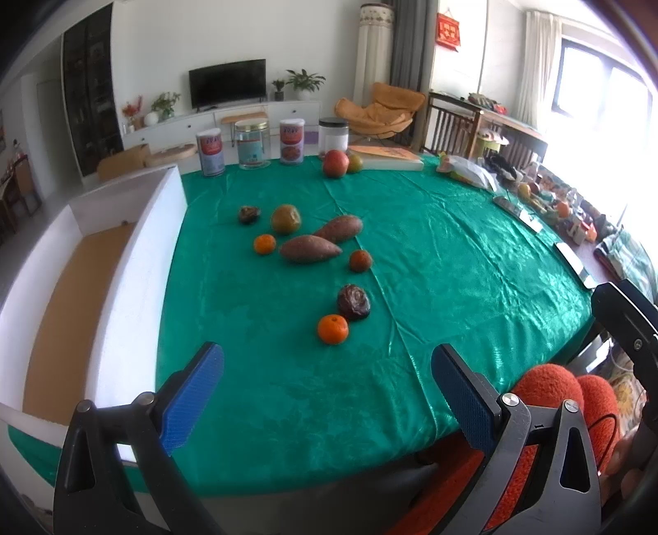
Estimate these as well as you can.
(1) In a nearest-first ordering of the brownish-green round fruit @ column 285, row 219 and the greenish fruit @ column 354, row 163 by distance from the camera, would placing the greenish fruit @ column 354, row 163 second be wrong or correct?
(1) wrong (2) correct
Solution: 2
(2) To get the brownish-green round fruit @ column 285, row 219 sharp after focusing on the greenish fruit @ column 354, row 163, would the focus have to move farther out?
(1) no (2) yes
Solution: 1
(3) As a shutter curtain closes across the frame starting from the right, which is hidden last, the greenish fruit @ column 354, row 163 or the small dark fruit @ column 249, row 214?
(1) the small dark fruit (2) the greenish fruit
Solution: 1
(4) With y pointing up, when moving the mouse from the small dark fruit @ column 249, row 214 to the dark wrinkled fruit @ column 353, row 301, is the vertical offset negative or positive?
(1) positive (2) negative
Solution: 2
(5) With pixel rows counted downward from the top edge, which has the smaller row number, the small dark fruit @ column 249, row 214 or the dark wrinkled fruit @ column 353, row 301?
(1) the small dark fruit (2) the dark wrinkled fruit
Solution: 1
